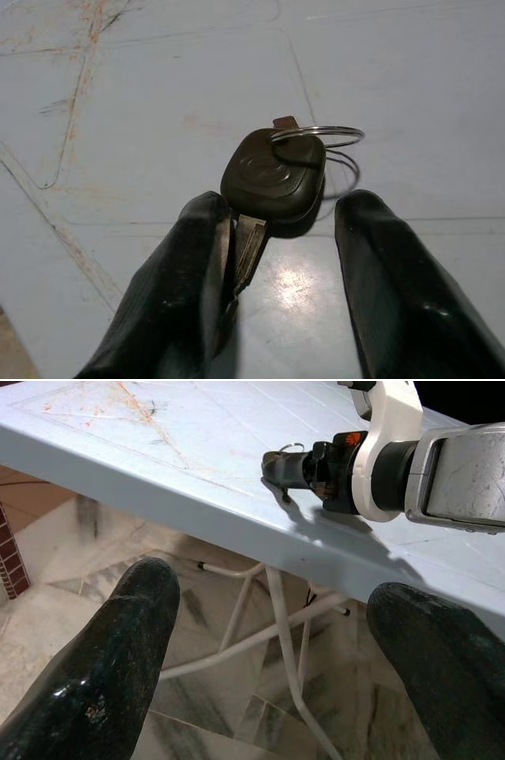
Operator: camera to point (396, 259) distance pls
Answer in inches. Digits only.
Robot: 2.7
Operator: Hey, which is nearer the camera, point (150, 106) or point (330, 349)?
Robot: point (330, 349)
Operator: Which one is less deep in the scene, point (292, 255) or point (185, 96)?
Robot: point (292, 255)
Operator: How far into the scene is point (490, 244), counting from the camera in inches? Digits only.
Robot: 3.7
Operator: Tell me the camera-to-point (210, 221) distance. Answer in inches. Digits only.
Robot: 3.3
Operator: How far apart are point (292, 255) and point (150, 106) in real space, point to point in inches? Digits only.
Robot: 3.7
